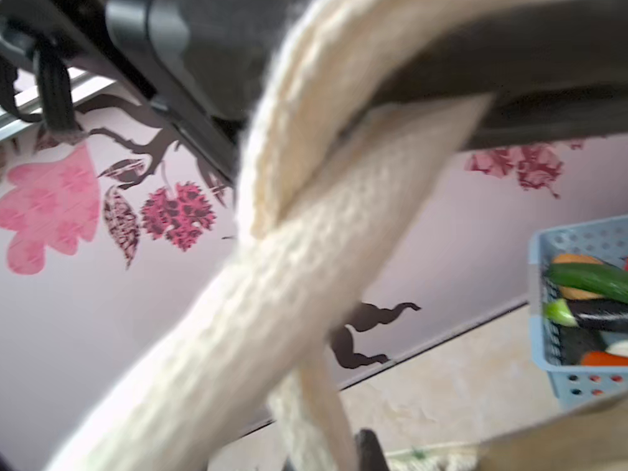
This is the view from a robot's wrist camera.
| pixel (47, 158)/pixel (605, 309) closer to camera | Pixel (605, 309) |
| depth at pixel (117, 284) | 54.4 cm |
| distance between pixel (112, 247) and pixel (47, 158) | 11.7 cm |
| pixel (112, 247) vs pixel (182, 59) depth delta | 46.5 cm |
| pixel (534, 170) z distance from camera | 53.2 cm |
